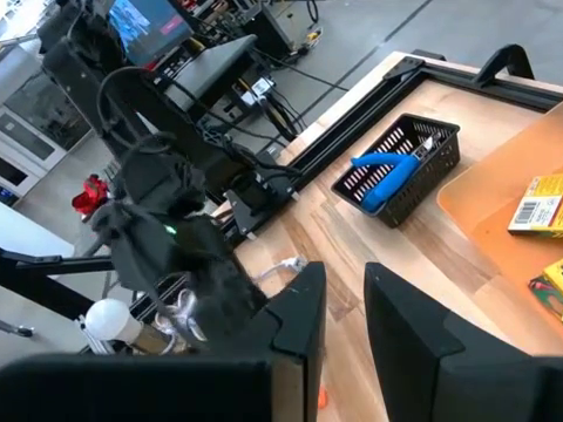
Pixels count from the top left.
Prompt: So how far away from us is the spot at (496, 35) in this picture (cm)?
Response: 203.9 cm.

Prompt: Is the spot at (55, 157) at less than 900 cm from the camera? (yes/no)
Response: Yes.

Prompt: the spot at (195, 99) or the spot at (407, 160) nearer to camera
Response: The spot at (407, 160).

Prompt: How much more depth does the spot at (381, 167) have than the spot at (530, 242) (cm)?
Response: 17.8 cm.

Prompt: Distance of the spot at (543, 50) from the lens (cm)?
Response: 173.4 cm.

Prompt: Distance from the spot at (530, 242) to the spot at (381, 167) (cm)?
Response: 22.5 cm.

